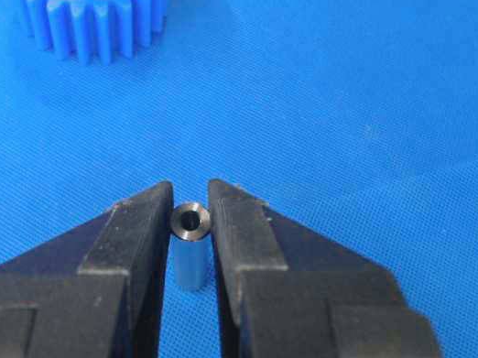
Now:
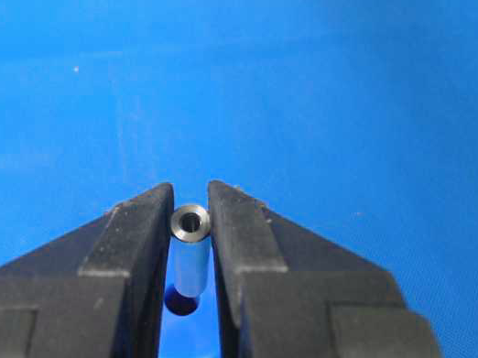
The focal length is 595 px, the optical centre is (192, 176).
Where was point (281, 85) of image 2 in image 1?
out of view
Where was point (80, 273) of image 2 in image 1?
on the gripper
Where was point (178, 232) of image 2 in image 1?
moved
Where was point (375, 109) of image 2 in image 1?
out of view
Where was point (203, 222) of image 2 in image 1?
moved
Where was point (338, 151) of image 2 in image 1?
out of view
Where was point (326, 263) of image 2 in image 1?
on the gripper
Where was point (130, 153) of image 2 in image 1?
out of view
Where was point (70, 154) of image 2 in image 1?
out of view
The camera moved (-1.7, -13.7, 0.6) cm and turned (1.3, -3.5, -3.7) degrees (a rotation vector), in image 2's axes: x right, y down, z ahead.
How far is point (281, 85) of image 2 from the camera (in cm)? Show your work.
Same point in image 1: out of view, so can't triangulate
Depth ≈ 33.2 cm
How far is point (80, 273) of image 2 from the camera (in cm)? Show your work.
Same point in image 1: it moves with the camera, so can't triangulate
Depth ≈ 8.8 cm
